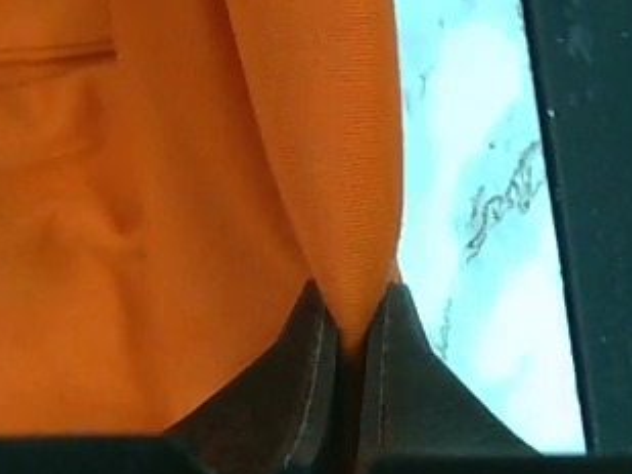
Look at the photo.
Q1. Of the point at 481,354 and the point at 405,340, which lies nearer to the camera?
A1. The point at 405,340.

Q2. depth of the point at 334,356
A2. Close to 4.3 in.

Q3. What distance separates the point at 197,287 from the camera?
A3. The point at 197,287 sits about 6.5 in away.

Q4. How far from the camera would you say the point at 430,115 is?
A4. 8.9 in.

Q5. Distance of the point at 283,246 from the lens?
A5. It's 5.7 in away.

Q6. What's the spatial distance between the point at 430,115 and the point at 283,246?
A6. Around 3.8 in.

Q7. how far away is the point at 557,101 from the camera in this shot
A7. It's 9.5 in away.

